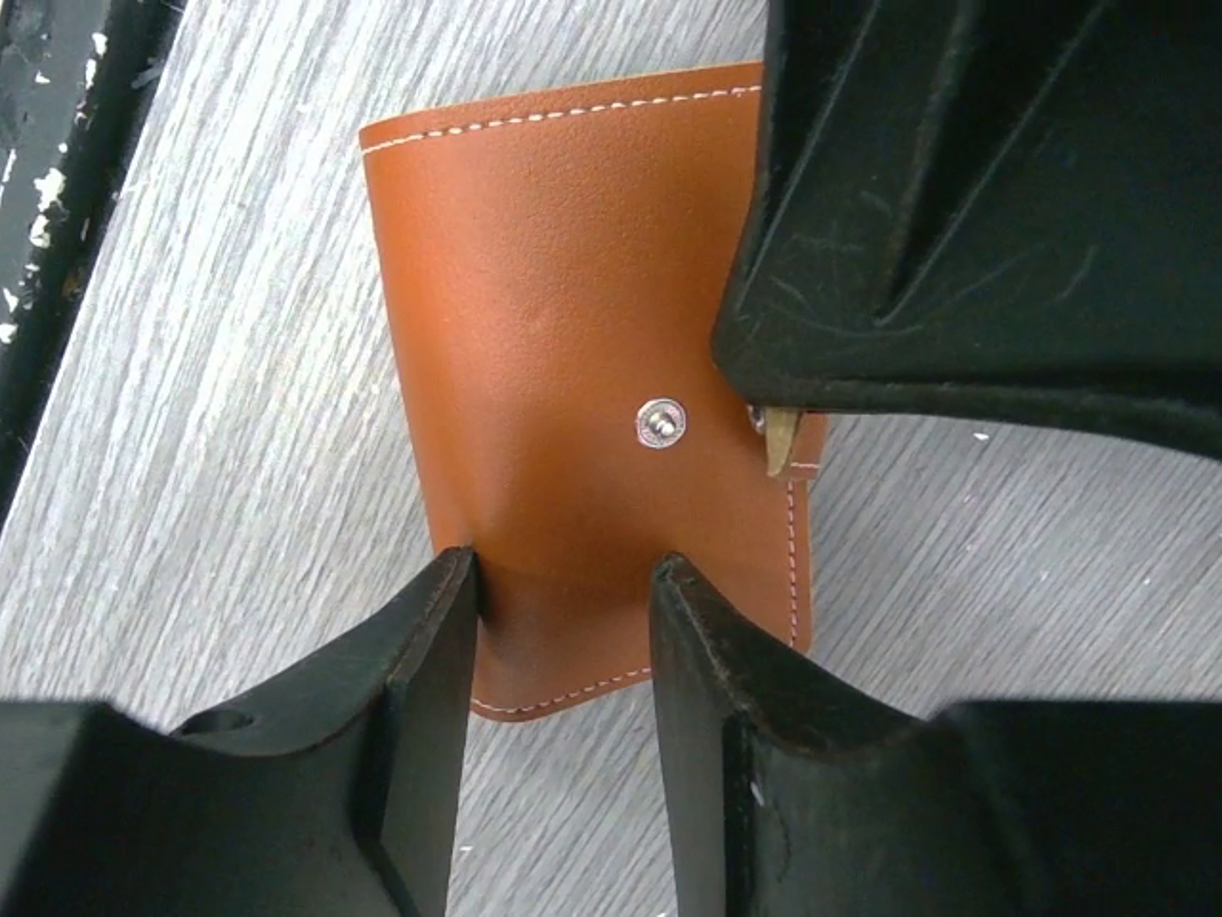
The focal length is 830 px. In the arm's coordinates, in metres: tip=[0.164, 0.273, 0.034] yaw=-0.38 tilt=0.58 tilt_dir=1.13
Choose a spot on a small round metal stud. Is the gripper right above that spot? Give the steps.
Small round metal stud: pixel (661, 419)
Where the gripper would land: (559, 568)
Offset right in the image ≈ 0.016 m
Offset up in the image ≈ 0.029 m
Image right, in the arm's axes = (cos(yaw), sin(yaw)) = (cos(-0.38), sin(-0.38)) = (0.929, -0.371)
Image up, in the arm's axes = (-sin(yaw), cos(yaw)) = (0.371, 0.929)
Move = offset right * image right + offset up * image up = 0.016 * (0.929, -0.371) + 0.029 * (0.371, 0.929) = (0.026, 0.021) m
Target = tip + move = (0.164, 0.273) + (0.026, 0.021) = (0.190, 0.294) m
Distance to move = sqrt(0.026^2 + 0.021^2) = 0.033 m
Lined up (within 0.02 m)? 0.033 >= 0.02, so no
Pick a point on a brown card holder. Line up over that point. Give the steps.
Brown card holder: pixel (560, 199)
Where the gripper would land: (559, 568)
Offset right in the image ≈ 0.000 m
Offset up in the image ≈ 0.064 m
Image right, in the arm's axes = (cos(yaw), sin(yaw)) = (cos(-0.38), sin(-0.38)) = (0.929, -0.371)
Image up, in the arm's axes = (-sin(yaw), cos(yaw)) = (0.371, 0.929)
Move = offset right * image right + offset up * image up = 0.000 * (0.929, -0.371) + 0.064 * (0.371, 0.929) = (0.024, 0.059) m
Target = tip + move = (0.164, 0.273) + (0.024, 0.059) = (0.188, 0.332) m
Distance to move = sqrt(0.024^2 + 0.059^2) = 0.064 m
Lined up before moving (within 0.02 m)? 0.064 >= 0.02, so no
